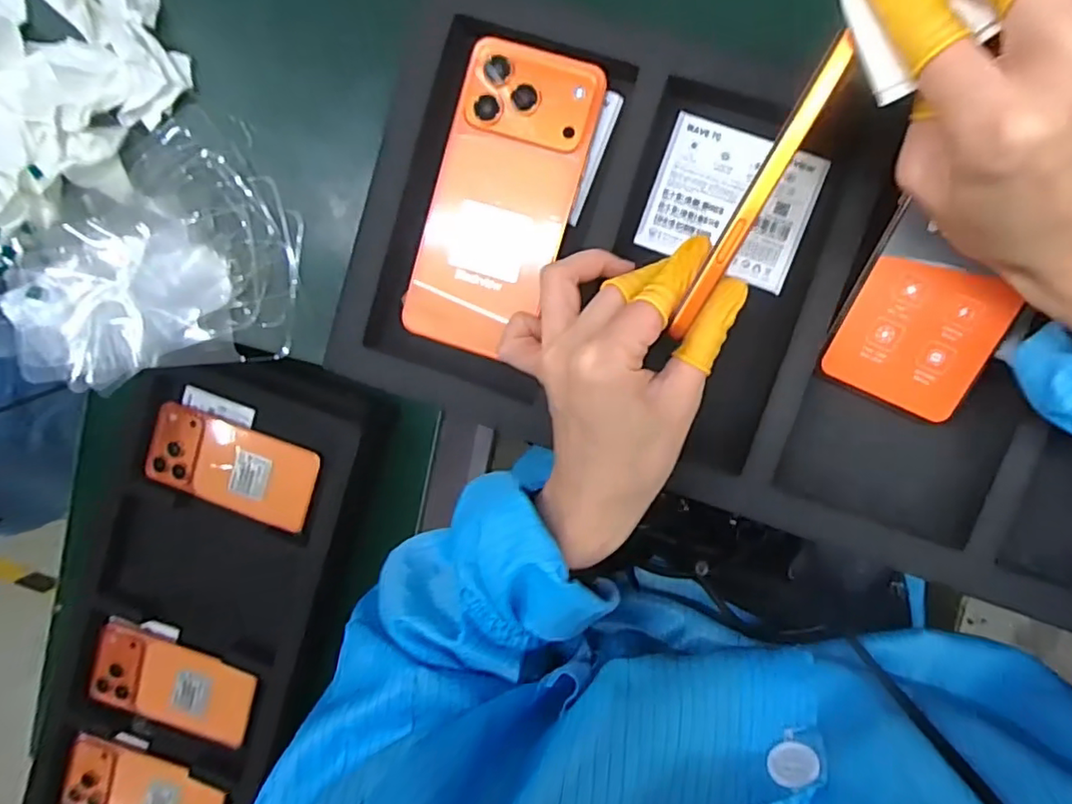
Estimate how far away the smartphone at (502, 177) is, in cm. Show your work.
Edges: (545, 51), (462, 350)
Physical size across the view: about 17.2 cm
Size in pixels = sqrt((545 - 462)^2 + (350 - 51)^2) = 310 px
Focal length: about 600 px
Distance = focal length * physical size / size in pixels = 600 * 17.2 / 310 = 33.3 cm
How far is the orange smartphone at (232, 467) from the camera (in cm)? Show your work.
Edges: (150, 438), (313, 496)
Physical size across the view: about 15.8 cm
Size in pixels = sqrt((313 - 150)^2 + (496 - 438)^2) = 173 px
Distance = focal length * physical size / size in pixels = 600 * 15.8 / 173 = 54.8 cm
